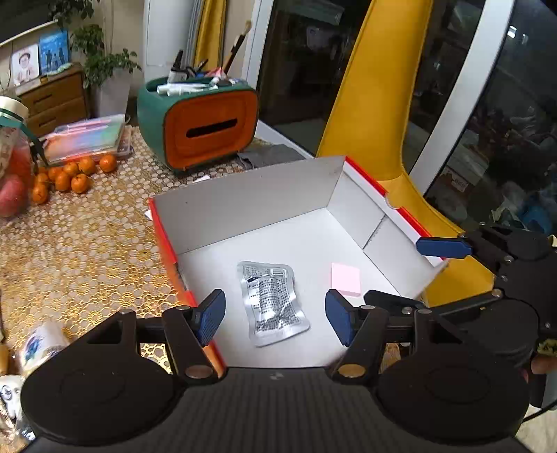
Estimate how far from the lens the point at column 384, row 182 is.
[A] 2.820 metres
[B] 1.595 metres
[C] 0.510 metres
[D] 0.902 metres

[C]

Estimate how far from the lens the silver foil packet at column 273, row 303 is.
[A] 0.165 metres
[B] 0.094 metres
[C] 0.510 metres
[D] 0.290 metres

[D]

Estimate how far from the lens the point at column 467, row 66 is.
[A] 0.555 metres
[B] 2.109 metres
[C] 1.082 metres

[A]

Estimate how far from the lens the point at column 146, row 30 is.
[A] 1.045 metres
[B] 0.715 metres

[A]

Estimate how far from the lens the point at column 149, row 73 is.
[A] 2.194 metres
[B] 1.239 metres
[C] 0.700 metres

[B]

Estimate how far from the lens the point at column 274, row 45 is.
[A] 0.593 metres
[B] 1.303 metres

[B]

